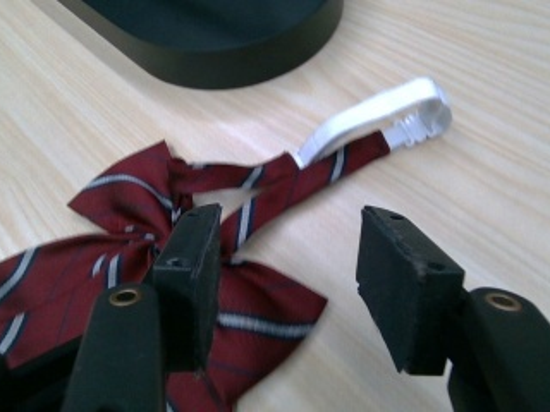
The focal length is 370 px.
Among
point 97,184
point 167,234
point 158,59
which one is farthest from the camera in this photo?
point 158,59

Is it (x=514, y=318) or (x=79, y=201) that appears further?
(x=79, y=201)

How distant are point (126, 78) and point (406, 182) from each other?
0.583ft

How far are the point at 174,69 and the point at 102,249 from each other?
0.358 feet

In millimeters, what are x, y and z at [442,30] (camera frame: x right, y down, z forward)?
(102, -107, 232)

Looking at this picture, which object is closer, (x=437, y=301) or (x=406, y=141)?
(x=437, y=301)

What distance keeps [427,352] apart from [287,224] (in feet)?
0.360

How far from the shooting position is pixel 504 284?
164mm

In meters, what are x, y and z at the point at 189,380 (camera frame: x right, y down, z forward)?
(-0.033, 0.068, 0.144)

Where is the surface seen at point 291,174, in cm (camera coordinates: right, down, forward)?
(0.8, -1.5, 18.3)

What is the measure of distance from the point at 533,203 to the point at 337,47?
13.6 cm

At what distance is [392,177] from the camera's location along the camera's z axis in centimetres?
18.9

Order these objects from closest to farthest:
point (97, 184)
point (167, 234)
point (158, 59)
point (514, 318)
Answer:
point (514, 318) → point (167, 234) → point (97, 184) → point (158, 59)

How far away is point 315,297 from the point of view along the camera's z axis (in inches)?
6.21

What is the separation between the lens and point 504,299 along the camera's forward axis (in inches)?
2.72

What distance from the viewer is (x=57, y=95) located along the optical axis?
0.227 meters

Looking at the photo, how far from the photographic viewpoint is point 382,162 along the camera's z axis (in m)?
0.193

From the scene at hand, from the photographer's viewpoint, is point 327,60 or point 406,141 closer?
point 406,141

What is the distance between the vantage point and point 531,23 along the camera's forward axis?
9.04 inches

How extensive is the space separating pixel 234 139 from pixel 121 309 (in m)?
0.151

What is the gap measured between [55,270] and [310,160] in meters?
0.133

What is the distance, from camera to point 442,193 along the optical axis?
184 millimetres

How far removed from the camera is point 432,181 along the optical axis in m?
0.187
